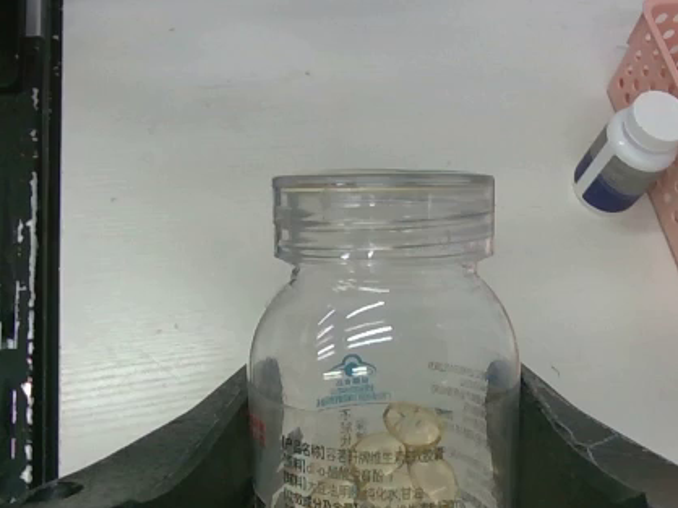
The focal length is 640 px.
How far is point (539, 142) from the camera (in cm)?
48.2
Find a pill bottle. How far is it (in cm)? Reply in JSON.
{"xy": [639, 143], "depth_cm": 39.9}
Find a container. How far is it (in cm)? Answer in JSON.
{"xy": [383, 370], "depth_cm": 10.0}
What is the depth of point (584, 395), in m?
0.412
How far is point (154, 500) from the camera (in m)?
0.071
